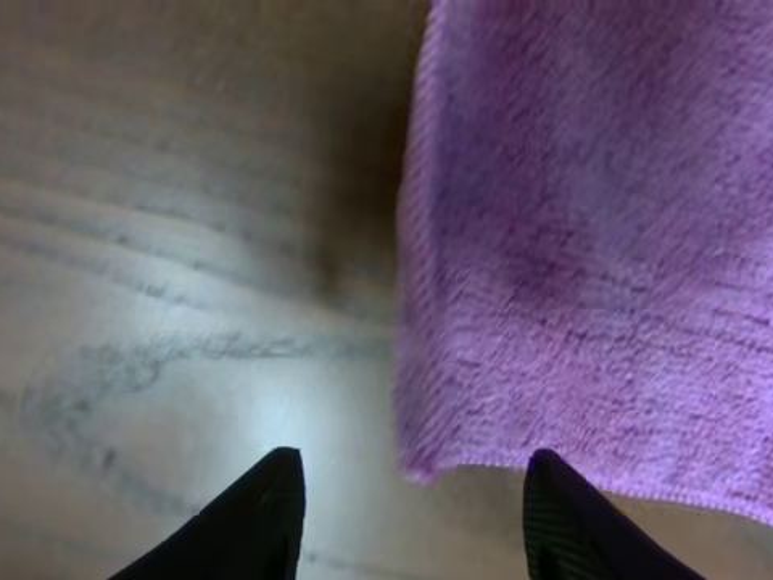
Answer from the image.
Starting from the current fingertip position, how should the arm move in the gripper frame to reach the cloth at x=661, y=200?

right: 6.3 centimeters, up: 3.6 centimeters, forward: 5.4 centimeters

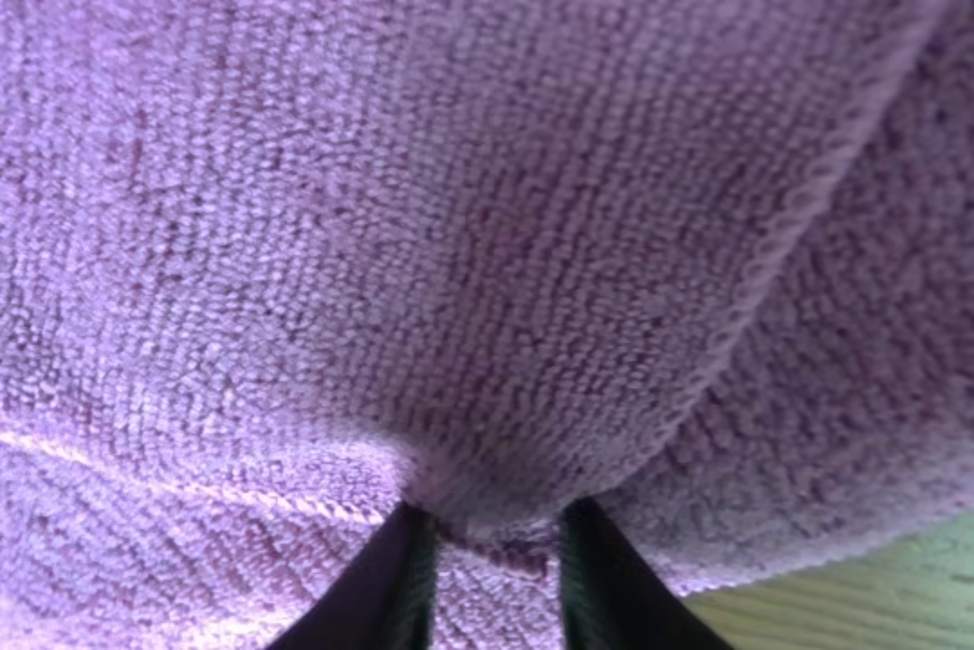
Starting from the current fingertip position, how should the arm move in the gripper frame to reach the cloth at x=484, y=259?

left: 0.0 centimeters, up: 4.7 centimeters, forward: 0.1 centimeters

